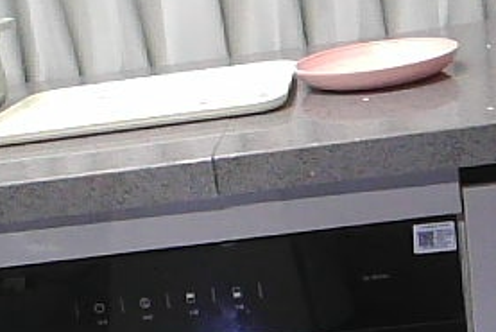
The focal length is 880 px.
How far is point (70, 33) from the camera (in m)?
1.465
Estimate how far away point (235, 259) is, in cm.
87.3
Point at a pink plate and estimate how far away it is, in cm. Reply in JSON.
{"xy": [437, 51], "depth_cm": 108.5}
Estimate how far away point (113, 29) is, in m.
1.461
